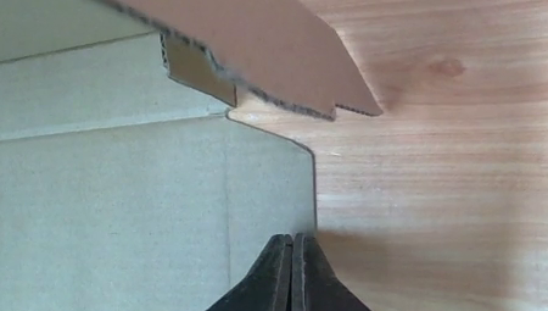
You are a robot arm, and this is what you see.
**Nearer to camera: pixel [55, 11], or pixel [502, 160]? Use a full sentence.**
Looking at pixel [55, 11] and pixel [502, 160], what sits nearer the lens is pixel [502, 160].

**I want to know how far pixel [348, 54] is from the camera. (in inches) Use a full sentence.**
Pixel [348, 54] has a depth from the camera of 5.6 inches.

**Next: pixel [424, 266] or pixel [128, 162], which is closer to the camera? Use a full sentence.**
In this photo, of pixel [424, 266] and pixel [128, 162], the one closer to the camera is pixel [424, 266].

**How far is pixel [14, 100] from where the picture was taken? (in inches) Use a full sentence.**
From the viewpoint of this photo, pixel [14, 100] is 7.9 inches away.

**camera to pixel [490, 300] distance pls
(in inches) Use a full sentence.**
The picture puts pixel [490, 300] at a depth of 5.1 inches.

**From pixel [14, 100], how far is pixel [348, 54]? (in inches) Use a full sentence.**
Pixel [14, 100] and pixel [348, 54] sit about 5.2 inches from each other.

